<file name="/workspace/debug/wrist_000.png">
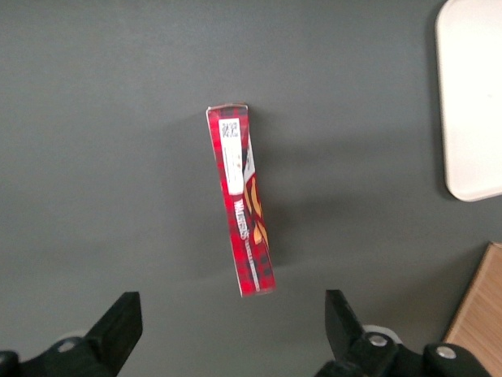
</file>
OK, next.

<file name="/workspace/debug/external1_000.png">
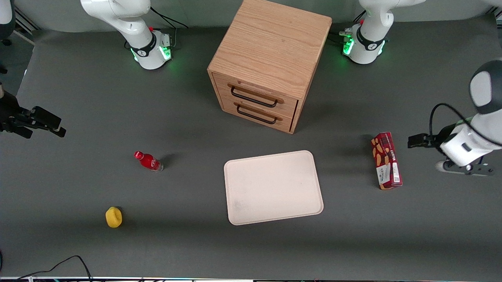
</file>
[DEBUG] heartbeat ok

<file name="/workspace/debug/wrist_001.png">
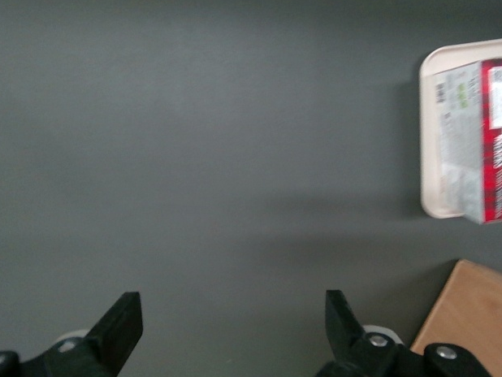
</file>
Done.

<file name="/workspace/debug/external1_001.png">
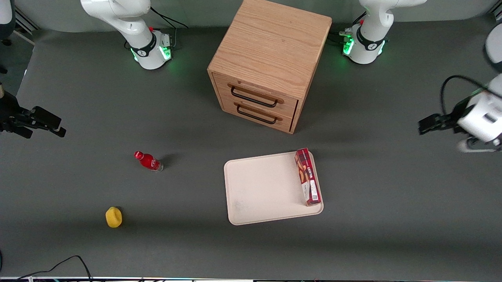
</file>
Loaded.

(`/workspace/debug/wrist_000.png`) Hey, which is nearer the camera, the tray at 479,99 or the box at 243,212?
box
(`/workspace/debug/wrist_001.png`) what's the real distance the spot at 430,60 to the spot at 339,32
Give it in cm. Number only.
14.4
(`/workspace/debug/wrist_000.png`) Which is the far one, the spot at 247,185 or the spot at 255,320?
spot at 255,320
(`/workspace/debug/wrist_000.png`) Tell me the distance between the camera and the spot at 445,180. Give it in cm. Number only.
43.6
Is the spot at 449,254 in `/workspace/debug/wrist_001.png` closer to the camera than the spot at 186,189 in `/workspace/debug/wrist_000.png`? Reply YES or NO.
NO.
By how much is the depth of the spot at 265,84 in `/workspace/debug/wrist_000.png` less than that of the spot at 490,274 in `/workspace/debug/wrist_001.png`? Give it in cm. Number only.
10.0
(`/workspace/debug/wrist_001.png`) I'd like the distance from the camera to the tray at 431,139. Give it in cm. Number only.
49.9
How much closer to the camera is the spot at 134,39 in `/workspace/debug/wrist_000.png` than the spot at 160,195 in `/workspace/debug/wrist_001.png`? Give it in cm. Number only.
16.3
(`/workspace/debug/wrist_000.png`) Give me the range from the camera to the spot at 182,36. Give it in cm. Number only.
37.1
